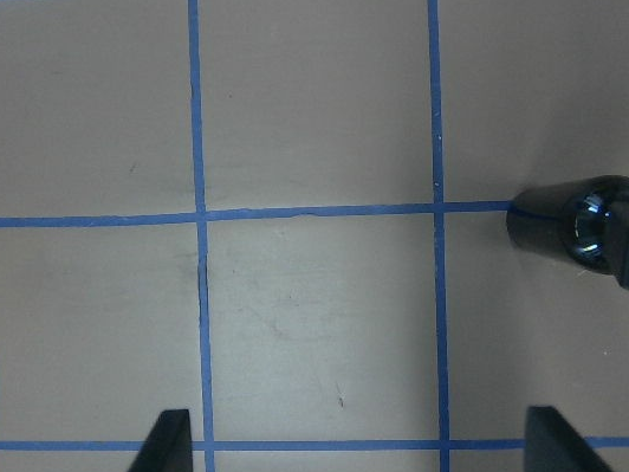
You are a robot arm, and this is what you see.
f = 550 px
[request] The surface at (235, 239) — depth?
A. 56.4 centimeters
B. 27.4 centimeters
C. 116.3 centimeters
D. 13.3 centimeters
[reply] A
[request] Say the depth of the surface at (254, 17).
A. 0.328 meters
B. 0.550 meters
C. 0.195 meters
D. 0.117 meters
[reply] B
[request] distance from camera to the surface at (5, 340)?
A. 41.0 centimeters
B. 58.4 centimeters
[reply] B
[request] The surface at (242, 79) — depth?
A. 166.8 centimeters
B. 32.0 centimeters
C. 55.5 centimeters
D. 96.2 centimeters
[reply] C
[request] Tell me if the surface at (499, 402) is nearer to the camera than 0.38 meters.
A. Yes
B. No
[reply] B
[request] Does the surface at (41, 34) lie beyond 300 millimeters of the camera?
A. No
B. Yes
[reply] B
